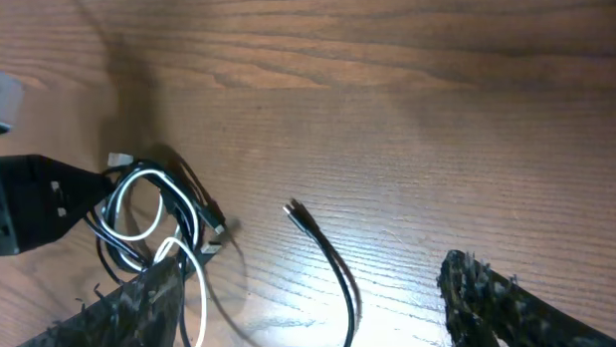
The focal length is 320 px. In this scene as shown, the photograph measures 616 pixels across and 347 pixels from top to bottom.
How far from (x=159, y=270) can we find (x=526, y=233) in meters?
0.21

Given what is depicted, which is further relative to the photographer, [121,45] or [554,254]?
[121,45]

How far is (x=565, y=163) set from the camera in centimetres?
19.3

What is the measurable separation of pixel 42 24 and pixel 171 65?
0.688ft

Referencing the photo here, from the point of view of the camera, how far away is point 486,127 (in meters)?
0.21

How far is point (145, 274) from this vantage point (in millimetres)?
81

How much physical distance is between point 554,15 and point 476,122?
7.5cm

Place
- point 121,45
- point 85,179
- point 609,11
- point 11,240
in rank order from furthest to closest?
point 121,45 > point 85,179 > point 11,240 > point 609,11

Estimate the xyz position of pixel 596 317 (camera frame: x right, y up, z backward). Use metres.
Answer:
(0.167, -0.083, -0.188)

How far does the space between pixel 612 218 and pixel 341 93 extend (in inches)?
7.13

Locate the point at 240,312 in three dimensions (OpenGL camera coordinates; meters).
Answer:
(-0.058, -0.119, -0.275)

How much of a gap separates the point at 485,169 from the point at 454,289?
0.14m

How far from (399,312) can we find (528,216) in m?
0.10

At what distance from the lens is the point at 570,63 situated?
0.19m

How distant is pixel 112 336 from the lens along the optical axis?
67 mm

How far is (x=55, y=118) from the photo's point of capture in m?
0.36

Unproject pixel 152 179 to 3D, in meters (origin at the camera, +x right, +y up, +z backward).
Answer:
(-0.142, -0.006, -0.294)

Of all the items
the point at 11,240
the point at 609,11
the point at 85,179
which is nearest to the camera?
the point at 609,11

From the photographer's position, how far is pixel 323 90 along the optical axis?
24.7 cm

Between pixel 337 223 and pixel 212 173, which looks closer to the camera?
pixel 337 223

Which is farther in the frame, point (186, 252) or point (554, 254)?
point (186, 252)

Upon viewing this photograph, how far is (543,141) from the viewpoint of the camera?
0.20m

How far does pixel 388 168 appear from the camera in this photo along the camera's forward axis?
9.07 inches
